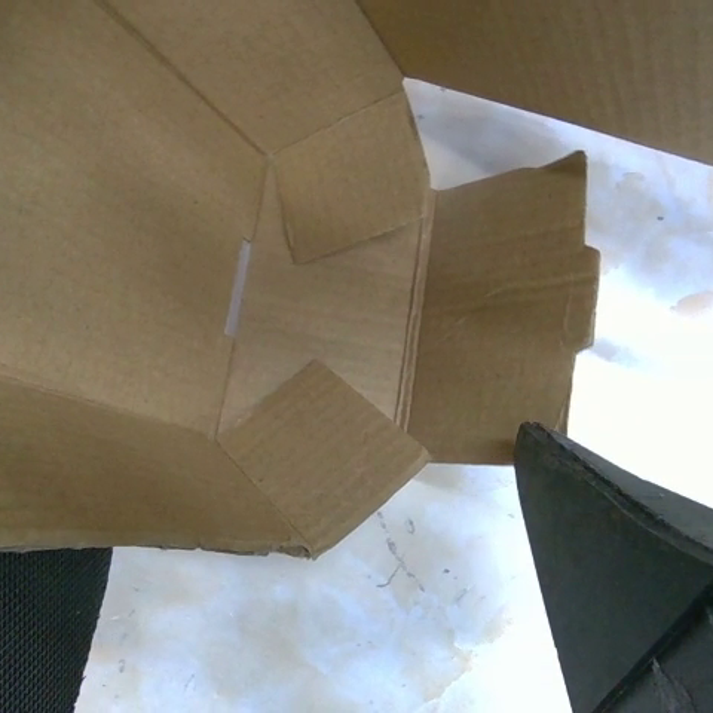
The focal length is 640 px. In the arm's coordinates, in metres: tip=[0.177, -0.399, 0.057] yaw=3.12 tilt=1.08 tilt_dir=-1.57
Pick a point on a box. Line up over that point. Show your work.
Box: at (116, 312)
Spot straight below the gripper: (327, 444)
Error right in the picture ≈ -0.049 m
Error up in the picture ≈ 0.028 m
Picture right, in the arm's axes = (cos(yaw), sin(yaw)) = (cos(3.12), sin(3.12)) = (-1.000, 0.022)
Picture up, in the arm's axes = (-sin(yaw), cos(yaw)) = (-0.022, -1.000)
Move = error right × picture right + error up × picture up = -0.049 × (-1.000, 0.022) + 0.028 × (-0.022, -1.000) = (0.048, -0.029) m
Target = tip + move = (0.177, -0.399) + (0.048, -0.029) = (0.225, -0.428) m
Distance to move = √(0.048² + (-0.029)²) = 0.056 m
Lined up before the move (within 0.02 m)? 0.056 ≥ 0.02, so no
